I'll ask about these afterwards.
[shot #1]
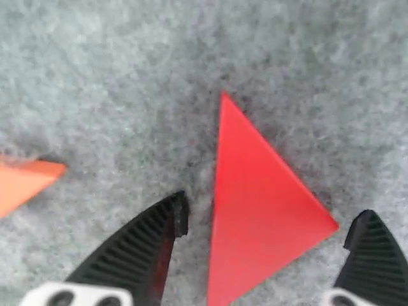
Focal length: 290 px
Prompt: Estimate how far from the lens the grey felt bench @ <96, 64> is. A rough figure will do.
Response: That's 4 inches.

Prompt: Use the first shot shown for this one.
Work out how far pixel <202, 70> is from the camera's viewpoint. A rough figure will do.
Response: Its depth is about 4 inches.

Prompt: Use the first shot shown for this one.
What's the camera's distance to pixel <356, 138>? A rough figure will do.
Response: Pixel <356, 138> sits about 4 inches away.

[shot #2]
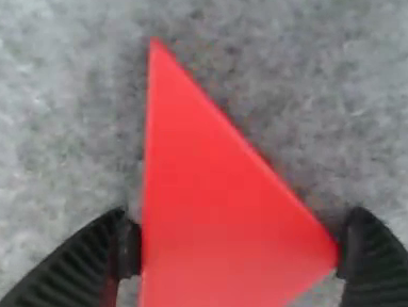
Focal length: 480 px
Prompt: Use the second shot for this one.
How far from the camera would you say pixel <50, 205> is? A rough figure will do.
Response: It's 5 inches away.

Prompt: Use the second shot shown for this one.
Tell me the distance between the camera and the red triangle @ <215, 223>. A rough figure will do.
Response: Somewhere near 4 inches.

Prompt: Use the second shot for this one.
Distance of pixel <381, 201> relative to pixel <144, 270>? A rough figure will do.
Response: About 2 inches apart.

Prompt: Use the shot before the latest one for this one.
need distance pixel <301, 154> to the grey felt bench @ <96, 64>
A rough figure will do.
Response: The distance is about 3 inches.

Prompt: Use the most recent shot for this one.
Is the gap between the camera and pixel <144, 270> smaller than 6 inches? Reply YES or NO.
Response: YES

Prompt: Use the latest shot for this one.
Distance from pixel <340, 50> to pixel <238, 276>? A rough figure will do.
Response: I'd say 2 inches.

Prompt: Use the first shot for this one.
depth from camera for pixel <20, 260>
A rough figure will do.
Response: 5 inches or so.

